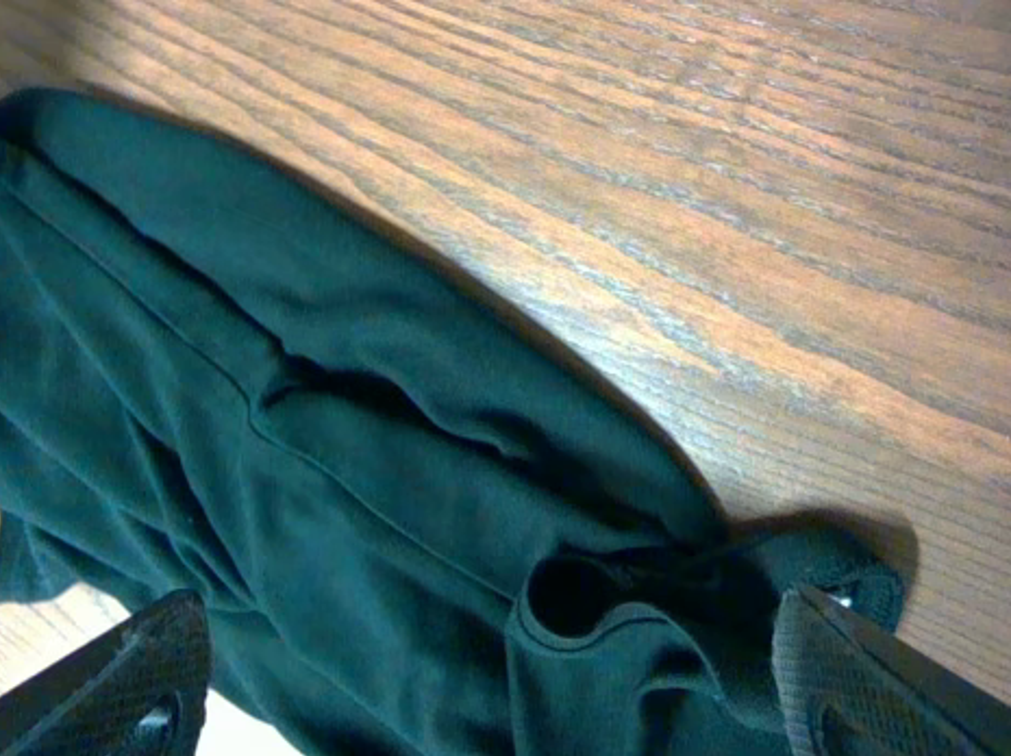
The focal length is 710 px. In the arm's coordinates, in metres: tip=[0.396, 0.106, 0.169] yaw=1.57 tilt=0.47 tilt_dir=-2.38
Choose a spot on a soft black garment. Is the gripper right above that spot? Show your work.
Soft black garment: pixel (264, 431)
Going straight down, the gripper lands at: (648, 441)
Offset right in the picture ≈ -0.152 m
Offset up in the picture ≈ -0.001 m
Picture right, in the arm's axes = (cos(yaw), sin(yaw)) = (cos(1.57), sin(1.57)) = (0.001, 1.000)
Picture up, in the arm's axes = (-sin(yaw), cos(yaw)) = (-1.000, 0.001)
Move = offset right × picture right + offset up × picture up = -0.152 × (0.001, 1.000) + (-0.001) × (-1.000, 0.001) = (0.001, -0.152) m
Target = tip + move = (0.396, 0.106) + (0.001, -0.152) = (0.397, -0.046) m
Distance to move = √(0.001² + (-0.152)²) = 0.152 m
Lined up (within 0.02 m)? 0.152 ≥ 0.02, so no
